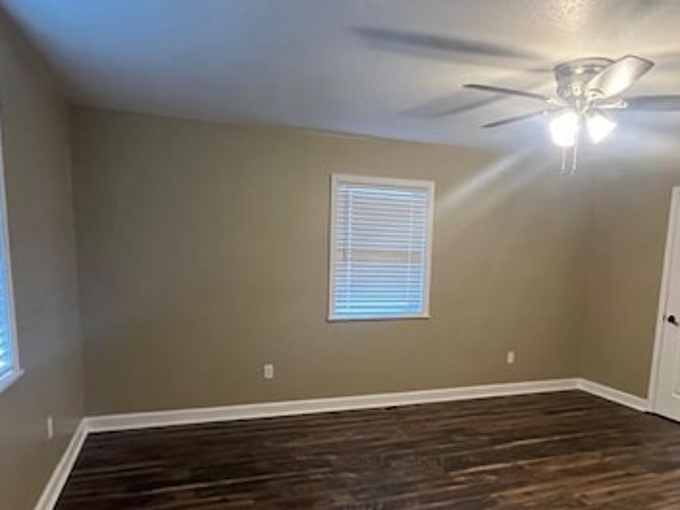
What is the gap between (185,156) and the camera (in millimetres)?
4195

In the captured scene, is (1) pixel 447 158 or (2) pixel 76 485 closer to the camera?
(2) pixel 76 485

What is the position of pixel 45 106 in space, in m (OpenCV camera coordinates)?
(-1.72, -0.83, 3.35)

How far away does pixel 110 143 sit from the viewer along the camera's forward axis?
404cm

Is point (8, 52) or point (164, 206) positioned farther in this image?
point (164, 206)

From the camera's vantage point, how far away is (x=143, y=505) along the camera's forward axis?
2.83 metres

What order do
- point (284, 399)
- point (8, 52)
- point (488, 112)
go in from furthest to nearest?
point (284, 399), point (488, 112), point (8, 52)

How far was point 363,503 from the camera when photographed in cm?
287

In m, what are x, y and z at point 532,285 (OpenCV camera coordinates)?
(1.97, 0.35, 5.28)

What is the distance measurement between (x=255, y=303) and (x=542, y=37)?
2.84m

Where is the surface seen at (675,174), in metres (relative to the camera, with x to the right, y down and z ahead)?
(2.92, -0.67, 4.60)

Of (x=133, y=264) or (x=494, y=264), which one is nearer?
(x=133, y=264)

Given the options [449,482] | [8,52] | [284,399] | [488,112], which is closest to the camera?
[8,52]

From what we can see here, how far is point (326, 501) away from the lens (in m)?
2.89

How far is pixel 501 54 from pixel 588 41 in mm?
389

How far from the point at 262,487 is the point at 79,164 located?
2.62m

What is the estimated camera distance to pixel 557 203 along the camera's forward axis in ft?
17.4

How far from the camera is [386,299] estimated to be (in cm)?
478

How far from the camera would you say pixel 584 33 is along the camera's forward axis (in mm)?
2378

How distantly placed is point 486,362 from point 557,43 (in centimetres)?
336

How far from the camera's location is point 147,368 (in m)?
4.12

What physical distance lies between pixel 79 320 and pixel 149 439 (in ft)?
3.33

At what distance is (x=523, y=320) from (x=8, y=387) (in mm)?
4448
